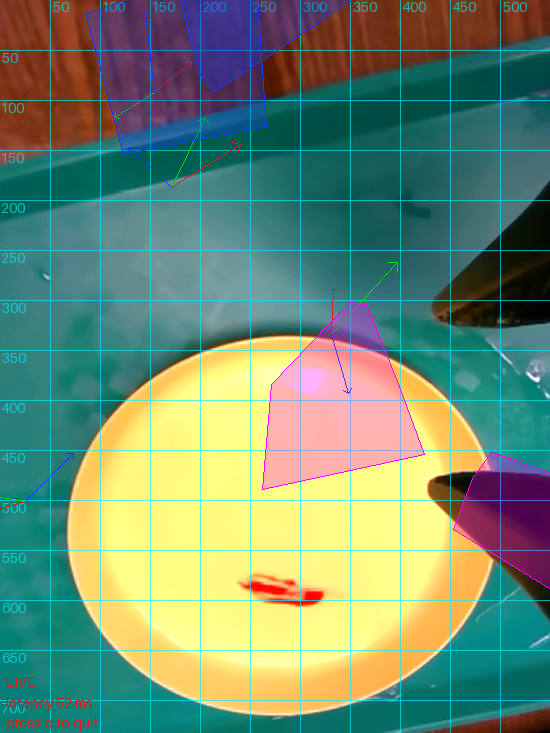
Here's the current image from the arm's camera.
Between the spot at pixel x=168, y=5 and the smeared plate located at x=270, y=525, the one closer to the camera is the spot at pixel x=168, y=5.
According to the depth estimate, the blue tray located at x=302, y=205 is 0.212 m from the camera.
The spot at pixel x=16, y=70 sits 0.198 m from the camera.
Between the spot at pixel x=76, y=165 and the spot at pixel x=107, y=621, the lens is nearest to the spot at pixel x=76, y=165.
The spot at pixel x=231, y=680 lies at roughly 0.250 m from the camera.
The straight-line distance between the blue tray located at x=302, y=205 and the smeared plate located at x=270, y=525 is 0.141 m.
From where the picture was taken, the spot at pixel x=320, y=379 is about 0.225 m away.
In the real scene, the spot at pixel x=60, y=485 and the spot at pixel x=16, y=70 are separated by 0.167 m, point to point.
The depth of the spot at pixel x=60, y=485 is 0.232 m.
